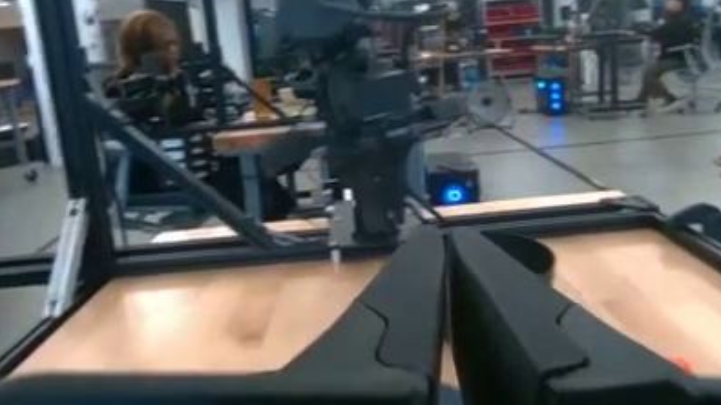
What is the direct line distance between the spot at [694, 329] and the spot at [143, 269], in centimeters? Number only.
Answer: 67.7
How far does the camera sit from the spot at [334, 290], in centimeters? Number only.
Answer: 71.3
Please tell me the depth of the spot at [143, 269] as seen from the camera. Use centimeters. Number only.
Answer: 83.4
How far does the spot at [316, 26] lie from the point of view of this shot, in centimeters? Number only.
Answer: 47.3
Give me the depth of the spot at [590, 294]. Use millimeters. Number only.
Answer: 638
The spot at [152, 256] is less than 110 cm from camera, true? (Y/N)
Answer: Y.
